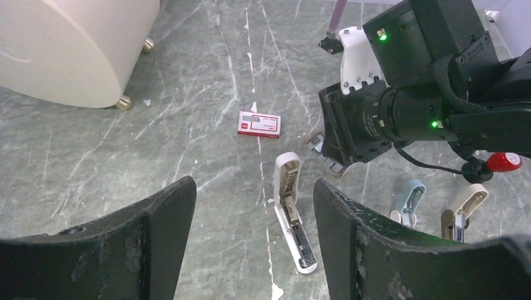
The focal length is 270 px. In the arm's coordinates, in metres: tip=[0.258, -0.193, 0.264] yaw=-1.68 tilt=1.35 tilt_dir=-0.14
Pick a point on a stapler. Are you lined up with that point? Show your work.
Stapler: pixel (288, 164)
Where the gripper would land, going straight down: (232, 244)
Gap right in the image ~ 0.056 m
Gap up in the image ~ 0.078 m
Image right, in the arm's axes = (cos(yaw), sin(yaw)) = (cos(-1.68), sin(-1.68)) = (-0.109, -0.994)
Image up, in the arm's axes = (-sin(yaw), cos(yaw)) = (0.994, -0.109)
Move = gap right * image right + gap up * image up = 0.056 * (-0.109, -0.994) + 0.078 * (0.994, -0.109) = (0.071, -0.064) m
New position = tip + move = (0.258, -0.193) + (0.071, -0.064) = (0.329, -0.257) m
Length of the move = sqrt(0.071**2 + (-0.064)**2) = 0.096 m
Lined up (within 0.02 m)? 0.096 >= 0.02, so no
